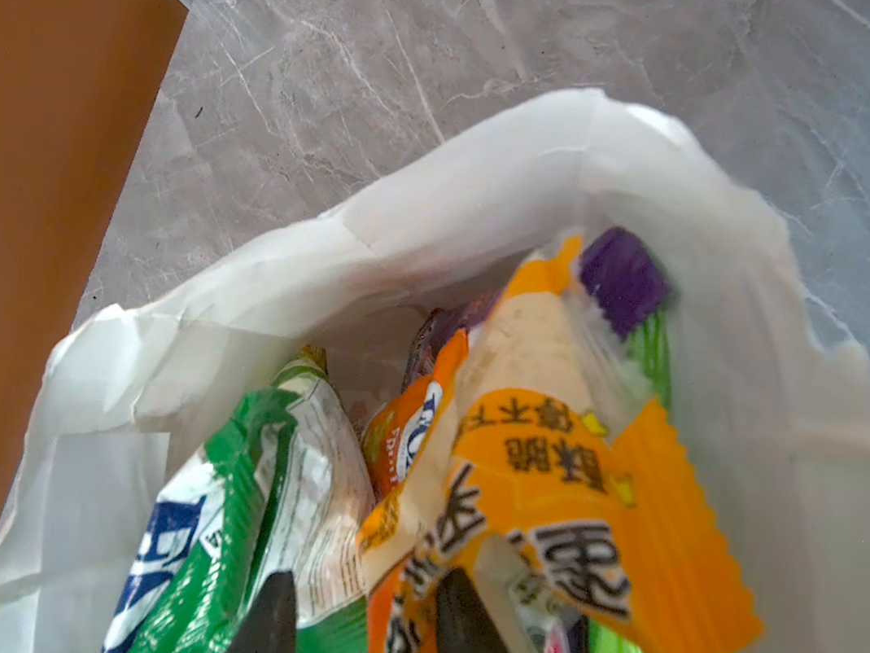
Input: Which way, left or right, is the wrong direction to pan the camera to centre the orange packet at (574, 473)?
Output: Left.
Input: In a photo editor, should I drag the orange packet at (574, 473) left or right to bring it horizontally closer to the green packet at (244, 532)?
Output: Left.
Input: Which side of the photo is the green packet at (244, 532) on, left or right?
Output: Left.
